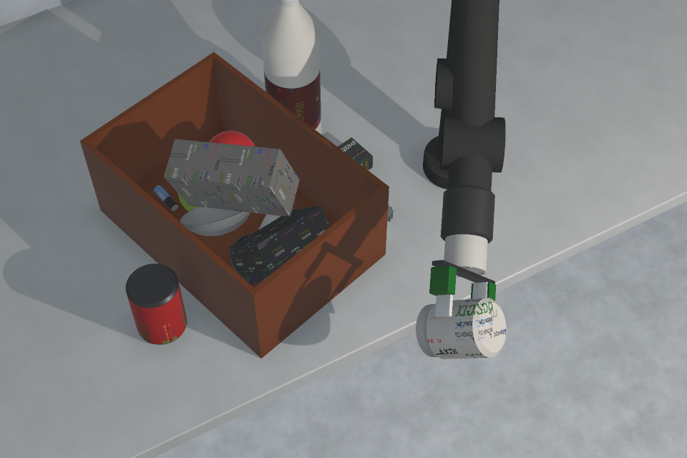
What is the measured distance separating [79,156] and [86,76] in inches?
7.15

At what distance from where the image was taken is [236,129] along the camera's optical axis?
1.80 m

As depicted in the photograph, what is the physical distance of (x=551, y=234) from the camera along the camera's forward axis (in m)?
1.71

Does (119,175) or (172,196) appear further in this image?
(172,196)

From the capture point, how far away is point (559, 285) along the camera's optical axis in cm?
260.4

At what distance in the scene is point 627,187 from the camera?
176.6 centimetres

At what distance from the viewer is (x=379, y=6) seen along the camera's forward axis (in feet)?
6.62

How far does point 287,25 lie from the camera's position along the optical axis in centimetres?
160.3

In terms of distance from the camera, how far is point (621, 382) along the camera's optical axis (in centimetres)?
245.0

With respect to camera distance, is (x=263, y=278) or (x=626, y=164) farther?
(x=626, y=164)

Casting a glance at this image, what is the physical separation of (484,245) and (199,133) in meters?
0.59

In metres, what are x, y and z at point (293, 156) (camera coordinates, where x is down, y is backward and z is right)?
(-0.113, -1.700, -0.078)

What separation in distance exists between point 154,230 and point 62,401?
0.28m

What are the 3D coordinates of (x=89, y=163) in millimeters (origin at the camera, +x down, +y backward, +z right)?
(-98, -1634, -381)

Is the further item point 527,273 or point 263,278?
point 527,273

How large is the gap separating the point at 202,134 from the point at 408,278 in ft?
1.41

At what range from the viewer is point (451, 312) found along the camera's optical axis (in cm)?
137.4

